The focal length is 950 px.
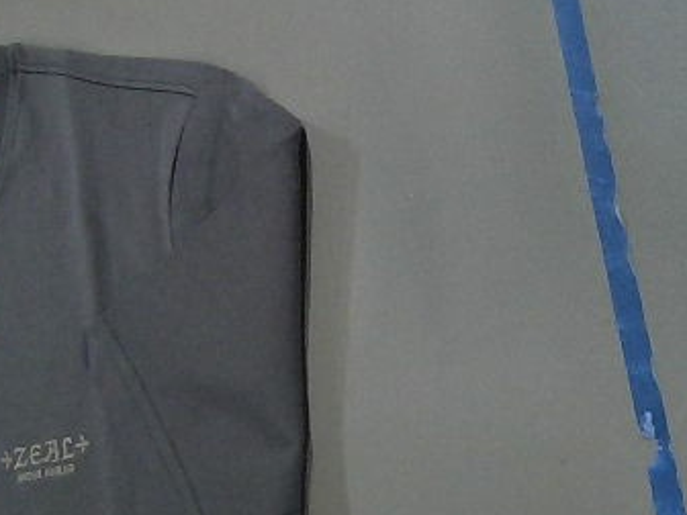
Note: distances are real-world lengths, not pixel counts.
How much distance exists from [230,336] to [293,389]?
0.130 ft

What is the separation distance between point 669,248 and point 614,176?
3.3 centimetres

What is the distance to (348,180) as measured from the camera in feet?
1.27

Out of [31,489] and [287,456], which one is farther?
[31,489]

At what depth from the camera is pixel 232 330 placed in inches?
15.91

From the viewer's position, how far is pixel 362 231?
380 millimetres

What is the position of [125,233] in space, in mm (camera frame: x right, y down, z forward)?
(-98, -11, 447)

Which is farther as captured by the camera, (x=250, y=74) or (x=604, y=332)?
(x=250, y=74)

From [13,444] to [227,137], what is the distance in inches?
6.98

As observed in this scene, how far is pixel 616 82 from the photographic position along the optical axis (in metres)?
0.33

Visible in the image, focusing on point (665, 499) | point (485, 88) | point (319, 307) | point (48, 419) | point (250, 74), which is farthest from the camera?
point (48, 419)

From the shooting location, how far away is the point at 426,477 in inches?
13.68

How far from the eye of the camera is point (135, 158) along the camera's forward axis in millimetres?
451

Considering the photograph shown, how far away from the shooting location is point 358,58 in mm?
395

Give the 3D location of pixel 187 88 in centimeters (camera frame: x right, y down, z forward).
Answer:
(-7.0, -7.6, 44.1)

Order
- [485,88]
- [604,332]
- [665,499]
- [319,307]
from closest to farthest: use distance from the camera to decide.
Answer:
[665,499]
[604,332]
[485,88]
[319,307]

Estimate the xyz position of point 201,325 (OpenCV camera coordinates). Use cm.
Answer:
(-6.0, 2.9, 41.4)

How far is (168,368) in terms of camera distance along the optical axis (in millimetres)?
420

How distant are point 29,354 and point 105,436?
63mm

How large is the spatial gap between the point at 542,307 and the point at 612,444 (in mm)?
54

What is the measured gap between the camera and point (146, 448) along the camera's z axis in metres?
0.42

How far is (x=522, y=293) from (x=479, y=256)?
23 millimetres
